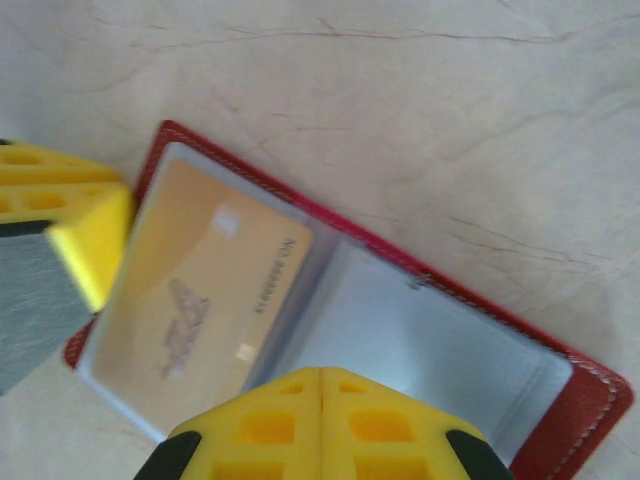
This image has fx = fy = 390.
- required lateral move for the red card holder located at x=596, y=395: right
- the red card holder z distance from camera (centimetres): 10
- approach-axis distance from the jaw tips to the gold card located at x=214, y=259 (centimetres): 4
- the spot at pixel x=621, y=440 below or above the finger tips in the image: below
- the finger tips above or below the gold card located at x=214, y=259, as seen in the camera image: below
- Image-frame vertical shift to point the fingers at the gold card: up
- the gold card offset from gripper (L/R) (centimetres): 3 to the left
